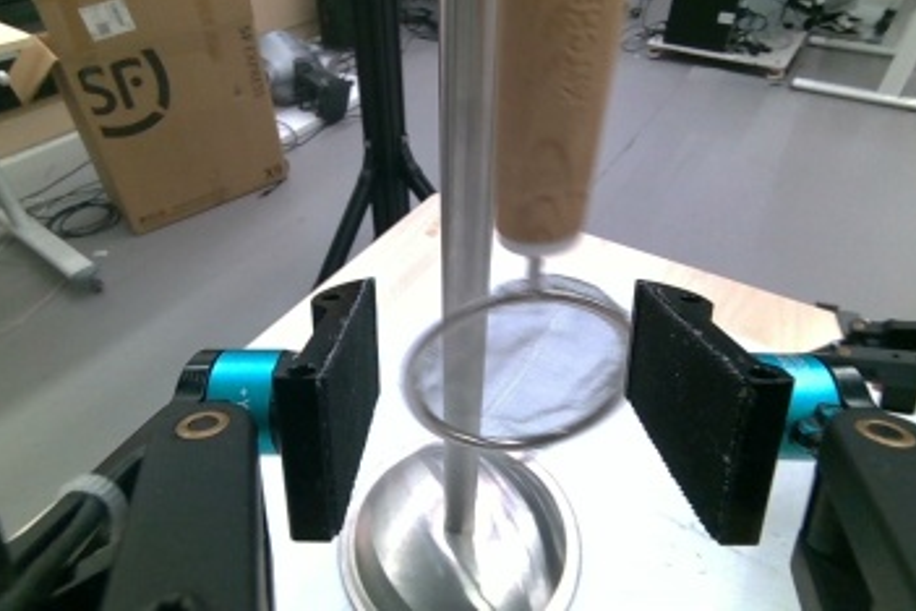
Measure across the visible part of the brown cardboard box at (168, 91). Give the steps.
True size ~ 51.6 cm
Endpoints: (75, 117), (258, 67)
Size in the image = sqrt((258 - 75)**2 + (117 - 67)**2) = 190 px
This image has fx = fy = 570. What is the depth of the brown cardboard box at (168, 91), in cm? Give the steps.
Distance from the camera = focal length * true size / size in the image = 570 * 51.6 / 190 = 154.8 cm
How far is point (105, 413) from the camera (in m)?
1.22
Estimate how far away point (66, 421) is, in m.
1.20
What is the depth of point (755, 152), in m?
2.23
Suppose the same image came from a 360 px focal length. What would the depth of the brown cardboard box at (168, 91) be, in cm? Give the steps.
Distance from the camera = focal length * true size / size in the image = 360 * 51.6 / 190 = 97.8 cm
